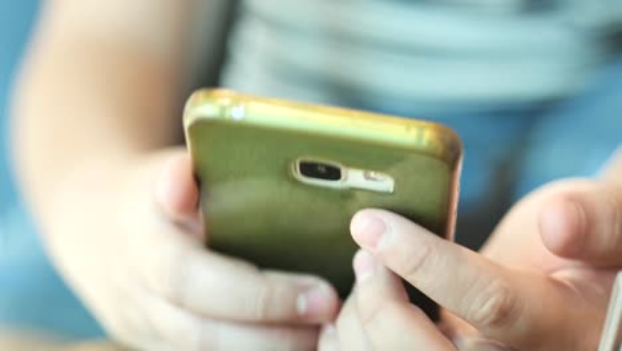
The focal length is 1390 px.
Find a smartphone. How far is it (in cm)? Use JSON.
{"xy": [314, 177], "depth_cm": 39.7}
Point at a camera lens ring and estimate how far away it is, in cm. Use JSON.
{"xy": [319, 170], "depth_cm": 39.4}
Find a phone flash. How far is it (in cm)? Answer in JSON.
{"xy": [368, 180], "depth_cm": 38.9}
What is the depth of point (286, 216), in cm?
41.4
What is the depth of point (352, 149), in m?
0.375
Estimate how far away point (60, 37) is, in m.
0.587
